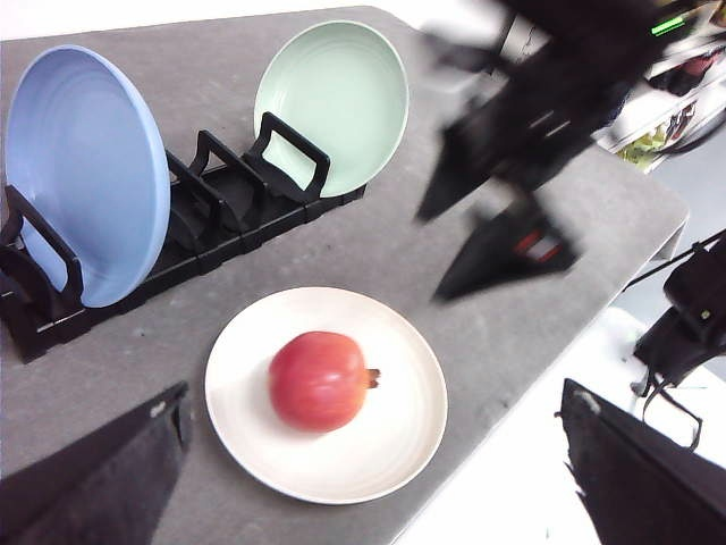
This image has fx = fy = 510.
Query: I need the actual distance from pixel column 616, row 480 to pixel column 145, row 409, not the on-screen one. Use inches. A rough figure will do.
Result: ~4 inches.
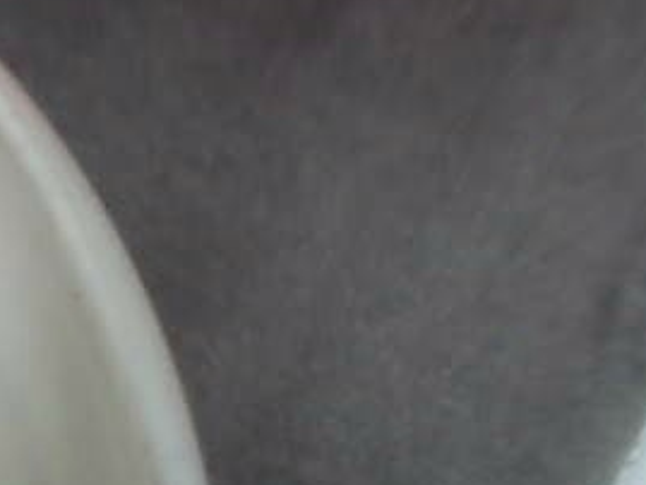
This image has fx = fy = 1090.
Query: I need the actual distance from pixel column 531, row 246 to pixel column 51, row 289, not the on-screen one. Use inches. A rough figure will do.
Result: ~6 inches.
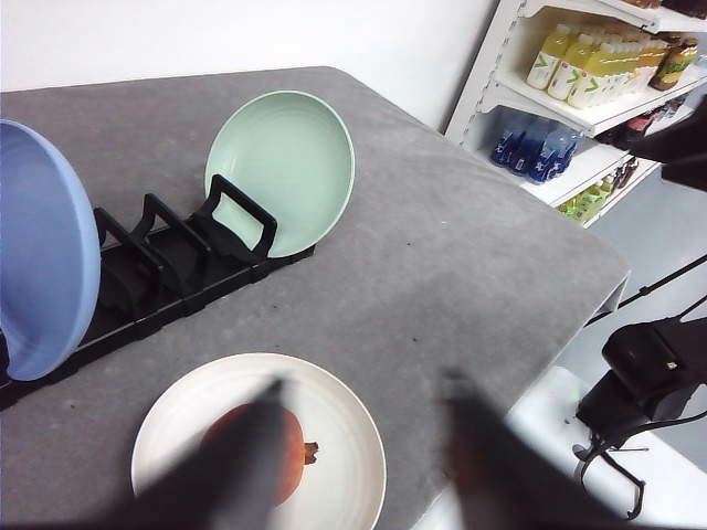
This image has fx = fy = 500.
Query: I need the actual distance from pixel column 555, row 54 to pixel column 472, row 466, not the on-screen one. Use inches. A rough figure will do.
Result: ~68 inches.
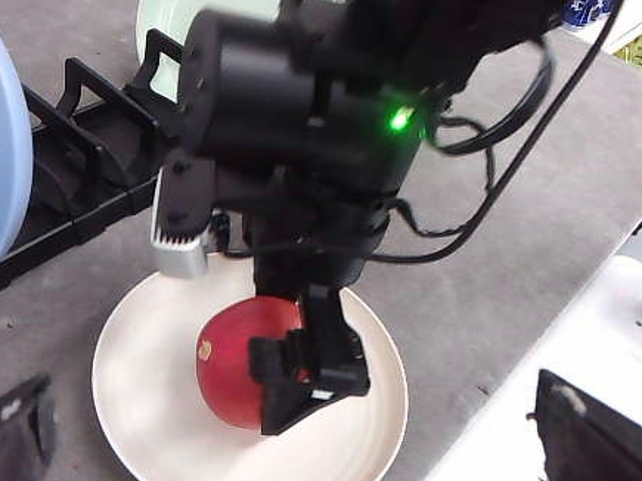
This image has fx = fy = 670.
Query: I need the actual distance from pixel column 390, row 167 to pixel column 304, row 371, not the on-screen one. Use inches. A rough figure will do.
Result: ~4 inches.
